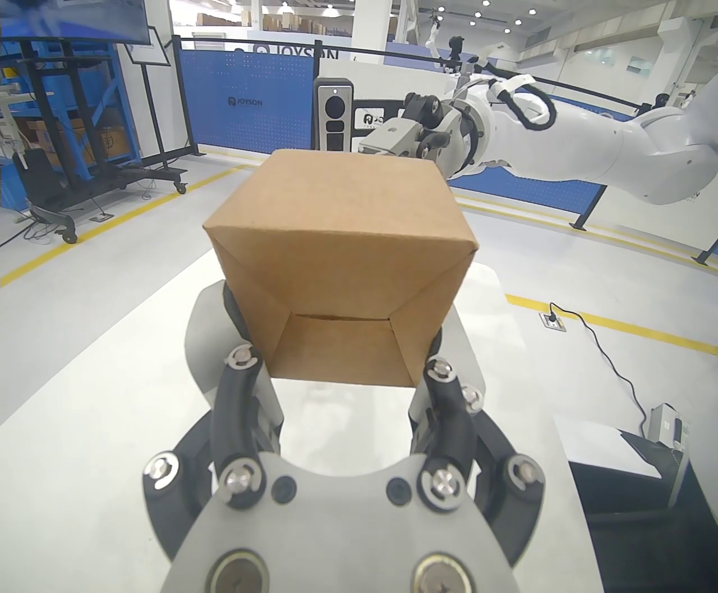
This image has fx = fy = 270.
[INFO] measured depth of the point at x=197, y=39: 97 inches
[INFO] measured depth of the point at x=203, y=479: 3 inches
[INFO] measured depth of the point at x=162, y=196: 85 inches
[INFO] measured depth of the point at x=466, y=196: 111 inches
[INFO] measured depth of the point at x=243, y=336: 4 inches
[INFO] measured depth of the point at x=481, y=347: 17 inches
